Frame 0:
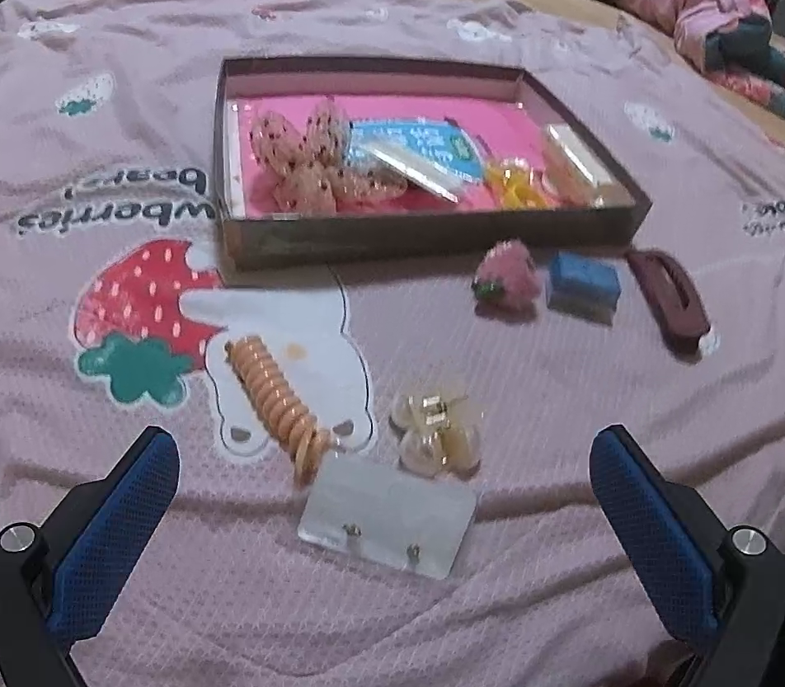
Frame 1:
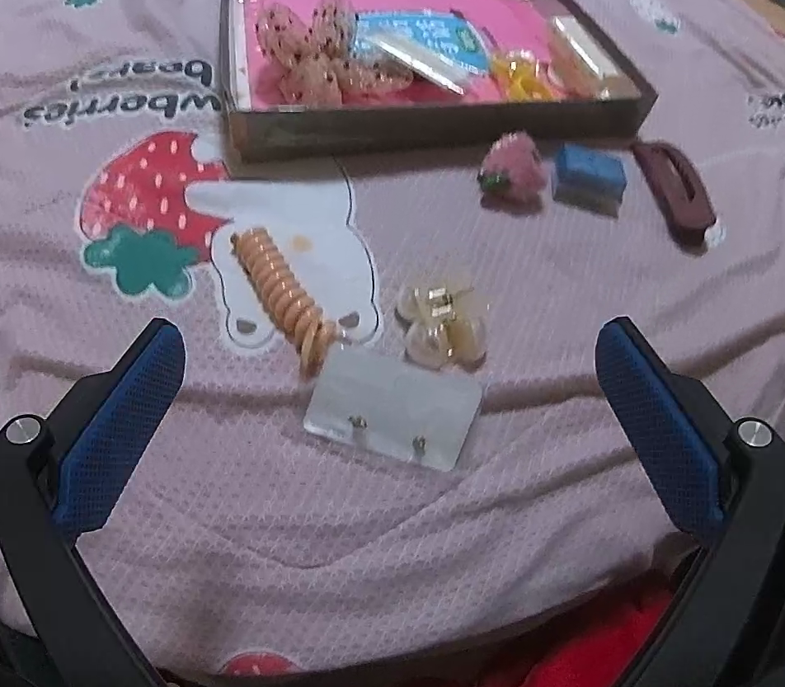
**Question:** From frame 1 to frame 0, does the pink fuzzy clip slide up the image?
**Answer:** no

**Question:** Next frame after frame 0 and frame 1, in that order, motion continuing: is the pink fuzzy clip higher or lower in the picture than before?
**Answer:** higher

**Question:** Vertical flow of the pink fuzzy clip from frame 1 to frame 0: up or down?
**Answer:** down

